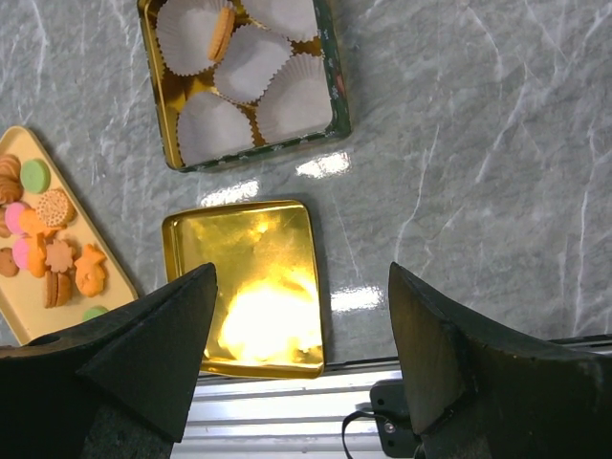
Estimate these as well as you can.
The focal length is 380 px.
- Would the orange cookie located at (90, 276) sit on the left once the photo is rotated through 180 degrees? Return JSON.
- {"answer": "no"}
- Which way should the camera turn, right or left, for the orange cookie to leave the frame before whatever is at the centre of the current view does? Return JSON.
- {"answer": "right"}
